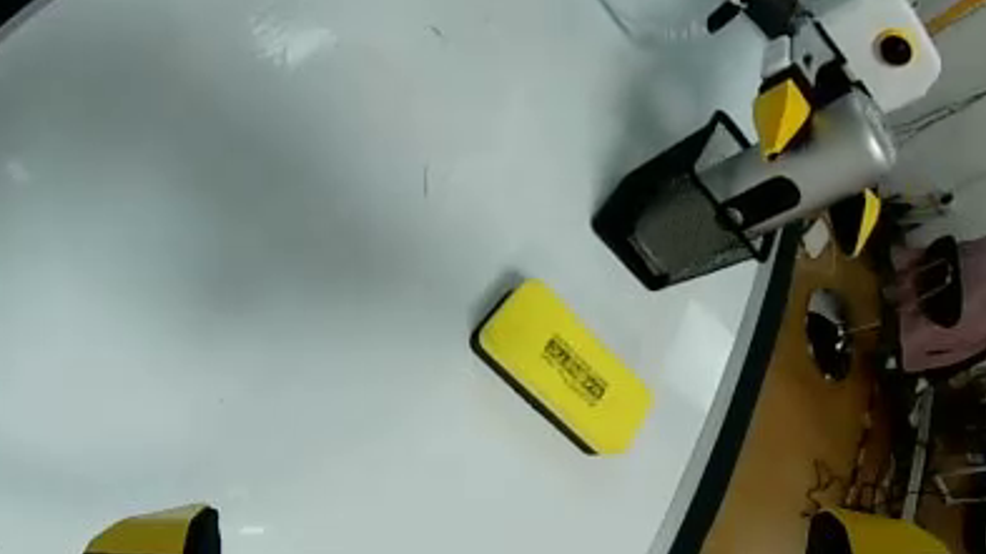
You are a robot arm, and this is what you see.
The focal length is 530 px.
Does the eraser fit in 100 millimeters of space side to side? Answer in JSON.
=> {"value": true}
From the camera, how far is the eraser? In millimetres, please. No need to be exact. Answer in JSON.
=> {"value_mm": 295}
